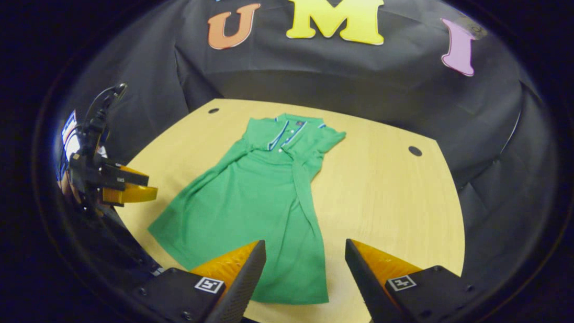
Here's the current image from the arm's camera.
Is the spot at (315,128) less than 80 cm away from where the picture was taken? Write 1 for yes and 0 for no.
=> 1
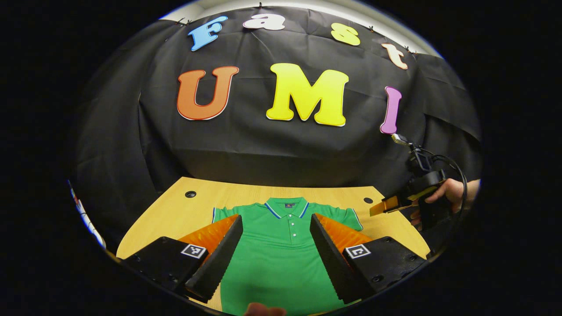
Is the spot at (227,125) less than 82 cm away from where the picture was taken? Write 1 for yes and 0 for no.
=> 1
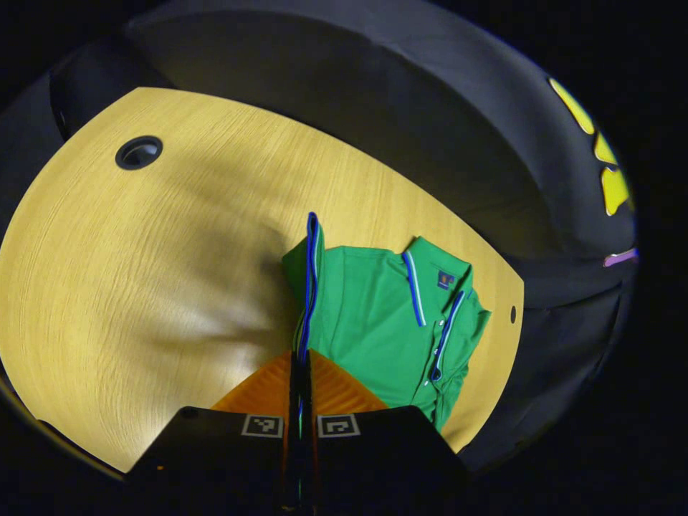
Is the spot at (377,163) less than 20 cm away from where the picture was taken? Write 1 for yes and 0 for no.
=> 0
